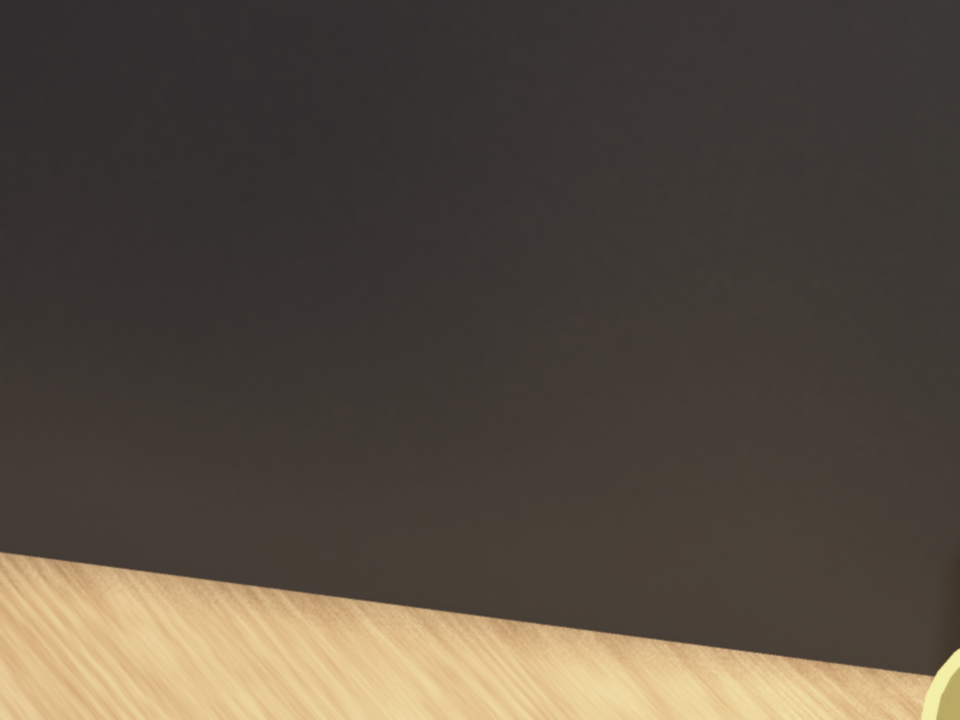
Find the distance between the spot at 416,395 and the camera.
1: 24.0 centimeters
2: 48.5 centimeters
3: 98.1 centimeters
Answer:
3
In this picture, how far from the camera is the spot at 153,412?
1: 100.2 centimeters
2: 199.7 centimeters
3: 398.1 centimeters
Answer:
1
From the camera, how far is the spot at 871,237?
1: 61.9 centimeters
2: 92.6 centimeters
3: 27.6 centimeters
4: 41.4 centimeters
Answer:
2
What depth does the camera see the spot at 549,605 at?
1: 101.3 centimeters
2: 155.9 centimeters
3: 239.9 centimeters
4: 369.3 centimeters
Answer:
1
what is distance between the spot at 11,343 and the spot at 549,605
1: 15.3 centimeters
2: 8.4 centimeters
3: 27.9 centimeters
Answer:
1
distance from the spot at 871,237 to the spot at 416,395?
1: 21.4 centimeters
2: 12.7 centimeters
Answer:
2
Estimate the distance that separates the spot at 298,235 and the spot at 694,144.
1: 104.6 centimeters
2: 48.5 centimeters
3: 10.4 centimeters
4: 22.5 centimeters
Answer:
3
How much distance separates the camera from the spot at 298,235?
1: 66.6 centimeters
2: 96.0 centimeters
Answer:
2
